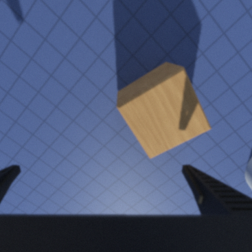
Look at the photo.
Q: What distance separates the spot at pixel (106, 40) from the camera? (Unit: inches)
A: The depth is 4.9 in.
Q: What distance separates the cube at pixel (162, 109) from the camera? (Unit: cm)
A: The depth is 10.3 cm.
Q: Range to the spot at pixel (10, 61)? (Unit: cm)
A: The camera is 12.8 cm from the spot at pixel (10, 61).
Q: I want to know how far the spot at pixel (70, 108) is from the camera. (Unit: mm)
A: Estimated at 144 mm.
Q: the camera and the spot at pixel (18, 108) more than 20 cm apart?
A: nope
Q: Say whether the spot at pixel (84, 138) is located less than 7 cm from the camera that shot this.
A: nope
